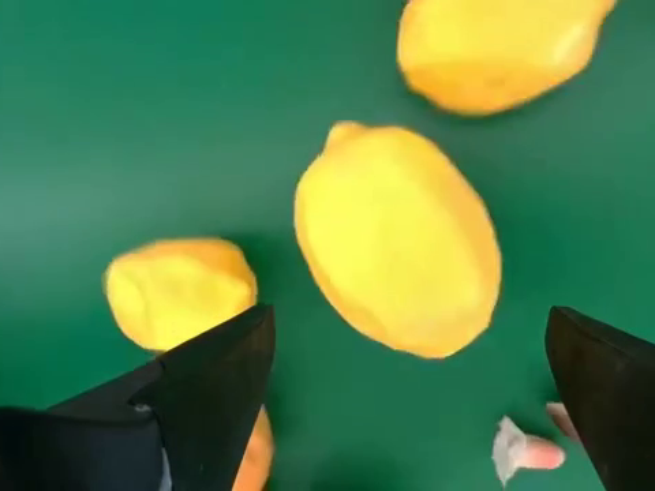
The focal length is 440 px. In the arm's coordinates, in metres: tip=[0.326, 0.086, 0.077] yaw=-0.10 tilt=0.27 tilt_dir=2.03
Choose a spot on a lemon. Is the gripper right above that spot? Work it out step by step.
Lemon: at (396, 242)
Where the gripper would land: (403, 296)
Error right in the image ≈ -0.003 m
Error up in the image ≈ 0.018 m
Image right, in the arm's axes = (cos(yaw), sin(yaw)) = (cos(-0.10), sin(-0.10)) = (0.995, -0.100)
Image up, in the arm's axes = (-sin(yaw), cos(yaw)) = (0.100, 0.995)
Move = error right × image right + error up × image up = -0.003 × (0.995, -0.100) + 0.018 × (0.100, 0.995) = (-0.001, 0.018) m
Target = tip + move = (0.326, 0.086) + (-0.001, 0.018) = (0.325, 0.104) m
Length of the move = √((-0.001)² + 0.018²) = 0.018 m
Lined up (within 0.02 m)? 0.018 < 0.02, so yes
